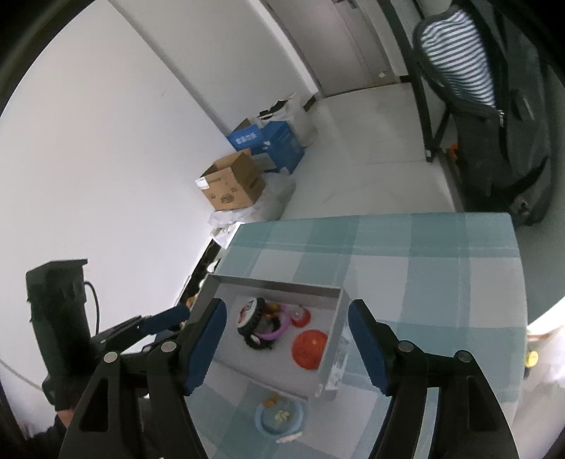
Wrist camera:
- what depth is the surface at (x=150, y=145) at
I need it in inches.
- 32.0 inches
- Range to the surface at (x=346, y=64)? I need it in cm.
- 155.1 centimeters
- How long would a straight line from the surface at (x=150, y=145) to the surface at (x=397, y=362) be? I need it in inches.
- 45.0 inches
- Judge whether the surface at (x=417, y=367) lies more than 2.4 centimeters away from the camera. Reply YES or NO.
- YES
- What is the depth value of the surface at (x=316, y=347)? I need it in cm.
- 20.0 centimeters
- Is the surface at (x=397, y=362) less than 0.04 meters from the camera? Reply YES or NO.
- NO
